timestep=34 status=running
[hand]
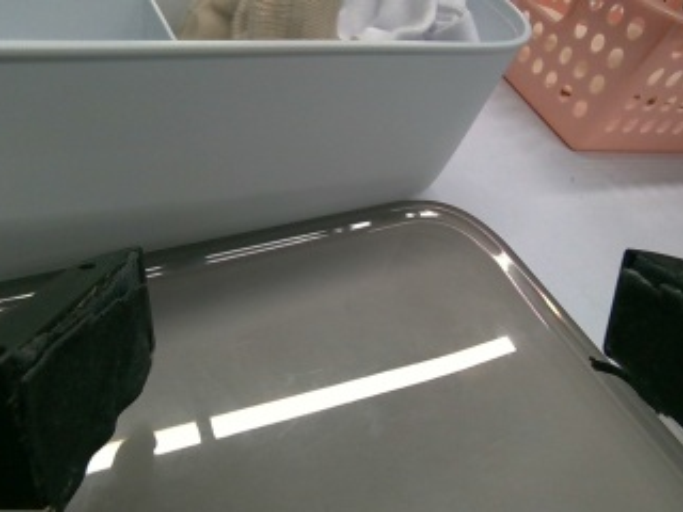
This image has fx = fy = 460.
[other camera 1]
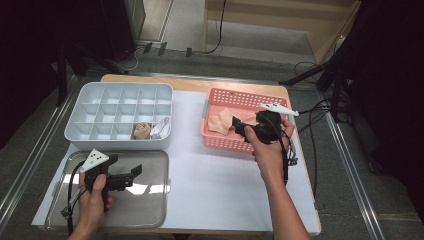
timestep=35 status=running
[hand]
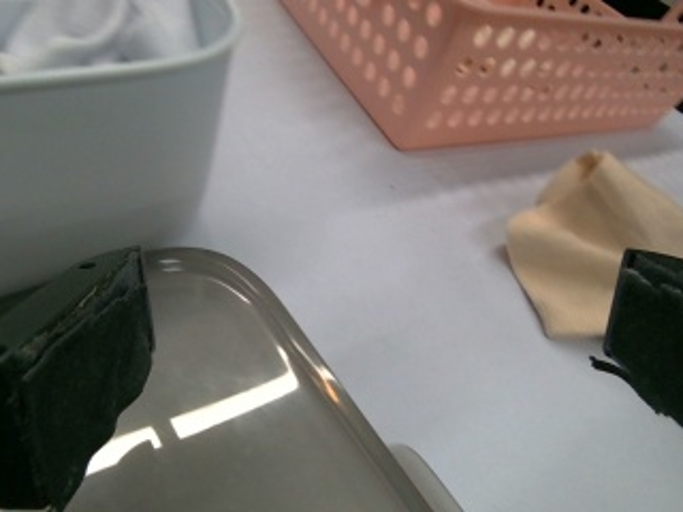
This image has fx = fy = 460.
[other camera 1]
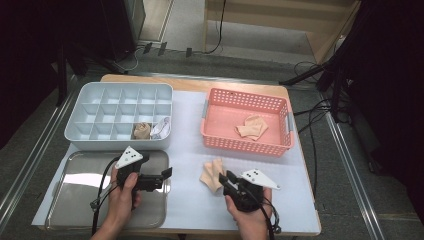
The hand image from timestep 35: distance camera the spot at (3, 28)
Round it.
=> 0.15 m
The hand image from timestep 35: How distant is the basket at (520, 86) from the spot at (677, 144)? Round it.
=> 0.22 m
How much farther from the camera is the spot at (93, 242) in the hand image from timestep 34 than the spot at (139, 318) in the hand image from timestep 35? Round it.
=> 0.05 m
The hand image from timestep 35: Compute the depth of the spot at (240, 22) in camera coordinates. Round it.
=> 0.13 m
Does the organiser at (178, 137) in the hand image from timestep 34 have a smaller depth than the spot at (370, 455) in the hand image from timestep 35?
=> yes
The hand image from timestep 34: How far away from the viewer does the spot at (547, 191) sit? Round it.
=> 0.25 m
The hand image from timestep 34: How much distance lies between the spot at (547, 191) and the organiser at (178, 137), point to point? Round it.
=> 0.20 m
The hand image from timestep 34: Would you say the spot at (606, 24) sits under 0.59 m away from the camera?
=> yes
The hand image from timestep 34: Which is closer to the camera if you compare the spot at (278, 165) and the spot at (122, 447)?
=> the spot at (122, 447)
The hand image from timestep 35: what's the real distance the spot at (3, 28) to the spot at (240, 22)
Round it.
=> 0.08 m
